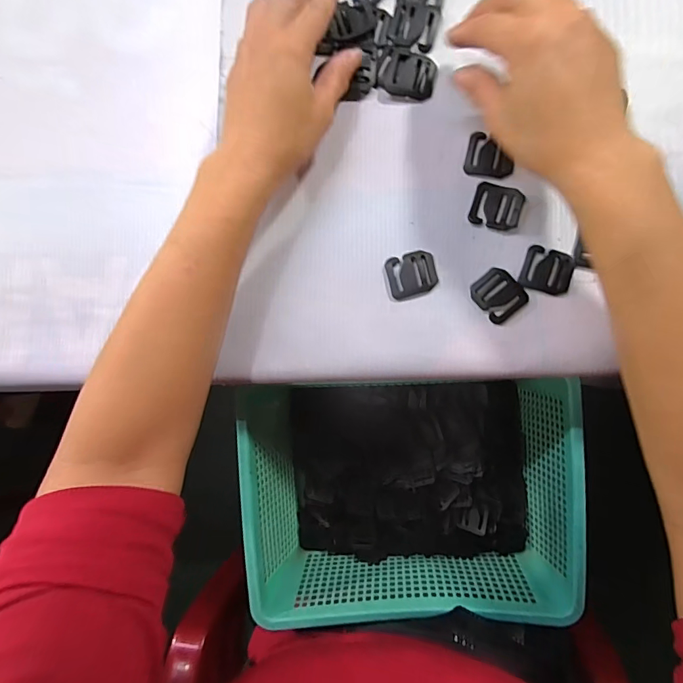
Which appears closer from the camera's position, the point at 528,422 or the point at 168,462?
the point at 168,462

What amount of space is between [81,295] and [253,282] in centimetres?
14.6

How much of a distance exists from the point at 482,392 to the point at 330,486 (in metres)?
0.192

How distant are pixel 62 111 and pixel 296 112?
0.223 meters

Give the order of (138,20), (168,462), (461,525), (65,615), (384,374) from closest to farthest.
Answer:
(65,615) < (168,462) < (384,374) < (138,20) < (461,525)

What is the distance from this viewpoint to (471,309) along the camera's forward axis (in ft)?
0.984

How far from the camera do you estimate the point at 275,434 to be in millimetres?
456

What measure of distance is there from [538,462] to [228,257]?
346 millimetres

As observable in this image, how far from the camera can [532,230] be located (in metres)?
0.297

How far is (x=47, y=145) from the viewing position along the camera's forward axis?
370mm

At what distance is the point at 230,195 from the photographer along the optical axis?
27.1 cm

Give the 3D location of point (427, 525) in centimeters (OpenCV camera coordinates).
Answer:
(9.1, 19.4, 43.4)

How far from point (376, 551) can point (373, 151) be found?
0.384 meters

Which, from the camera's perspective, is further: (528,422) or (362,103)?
(528,422)

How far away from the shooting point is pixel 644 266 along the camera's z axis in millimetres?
212

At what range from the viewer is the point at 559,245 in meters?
0.291

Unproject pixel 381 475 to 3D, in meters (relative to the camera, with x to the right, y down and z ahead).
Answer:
(0.044, 0.143, 0.445)

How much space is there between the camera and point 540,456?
0.407 metres

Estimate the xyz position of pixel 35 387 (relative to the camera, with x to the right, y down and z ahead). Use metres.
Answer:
(-0.249, 0.039, 0.366)

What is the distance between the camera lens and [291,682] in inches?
8.90

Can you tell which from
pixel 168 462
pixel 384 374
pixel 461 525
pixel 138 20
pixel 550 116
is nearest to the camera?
pixel 550 116

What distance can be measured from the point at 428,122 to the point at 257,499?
1.149 feet
